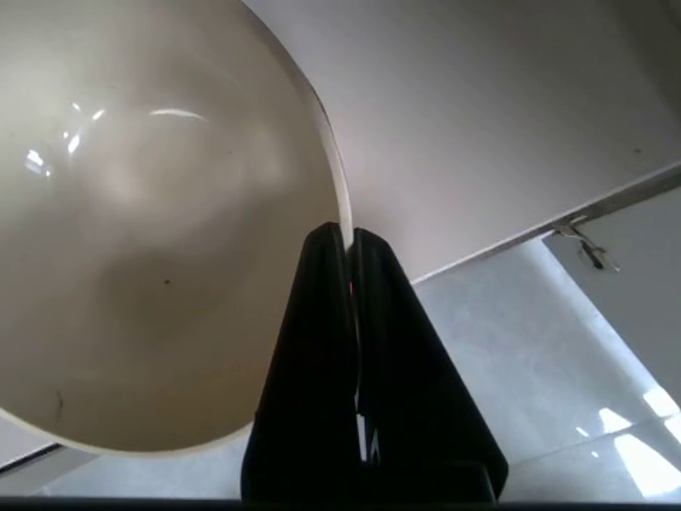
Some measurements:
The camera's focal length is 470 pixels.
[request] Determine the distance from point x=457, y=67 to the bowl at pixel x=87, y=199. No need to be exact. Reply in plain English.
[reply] They're about 6 in apart.
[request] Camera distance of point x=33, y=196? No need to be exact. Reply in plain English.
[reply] Depth: 7 in.
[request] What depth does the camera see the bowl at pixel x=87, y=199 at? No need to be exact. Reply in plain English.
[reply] Estimated at 7 in.
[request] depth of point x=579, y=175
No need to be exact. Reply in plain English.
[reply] It's roughly 7 in from the lens.
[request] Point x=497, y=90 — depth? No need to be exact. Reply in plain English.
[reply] About 7 in from the camera.
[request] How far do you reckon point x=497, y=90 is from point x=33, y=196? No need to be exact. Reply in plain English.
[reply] My estimate is 7 in.
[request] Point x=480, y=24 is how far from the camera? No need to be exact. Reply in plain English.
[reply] Depth: 7 in.
